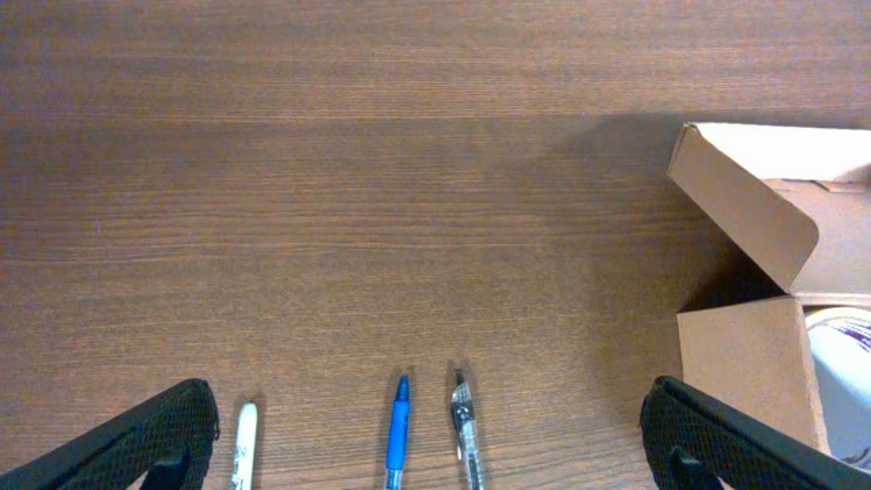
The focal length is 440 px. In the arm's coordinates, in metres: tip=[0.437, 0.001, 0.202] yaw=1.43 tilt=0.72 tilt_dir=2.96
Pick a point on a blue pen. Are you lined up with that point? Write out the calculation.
Blue pen: pixel (398, 440)
Going straight down, the gripper lands at: (424, 377)
Offset right in the picture: about -0.017 m
Offset up in the picture: about -0.039 m
Picture right, in the arm's axes = (cos(yaw), sin(yaw)) = (cos(1.43), sin(1.43)) = (0.140, 0.990)
Picture up, in the arm's axes = (-sin(yaw), cos(yaw)) = (-0.990, 0.140)
Move = offset right * picture right + offset up * picture up = -0.017 * (0.140, 0.990) + (-0.039) * (-0.990, 0.140) = (0.036, -0.022) m
Goal = tip + move = (0.437, 0.001) + (0.036, -0.022) = (0.473, -0.021) m
Length of the move = sqrt(0.036^2 + (-0.022)^2) = 0.042 m
Lined up (within 0.02 m)? 0.042 >= 0.02, so no
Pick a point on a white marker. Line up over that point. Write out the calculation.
White marker: pixel (242, 460)
Going straight down, the gripper lands at: (424, 377)
Offset right in the picture: about -0.113 m
Offset up in the picture: about -0.051 m
Picture right, in the arm's axes = (cos(yaw), sin(yaw)) = (cos(1.43), sin(1.43)) = (0.140, 0.990)
Picture up, in the arm's axes = (-sin(yaw), cos(yaw)) = (-0.990, 0.140)
Move = offset right * picture right + offset up * picture up = -0.113 * (0.140, 0.990) + (-0.051) * (-0.990, 0.140) = (0.035, -0.119) m
Goal = tip + move = (0.437, 0.001) + (0.035, -0.119) = (0.472, -0.118) m
Length of the move = sqrt(0.035^2 + (-0.119)^2) = 0.124 m
Lined up already (within 0.02 m)? 0.124 >= 0.02, so no
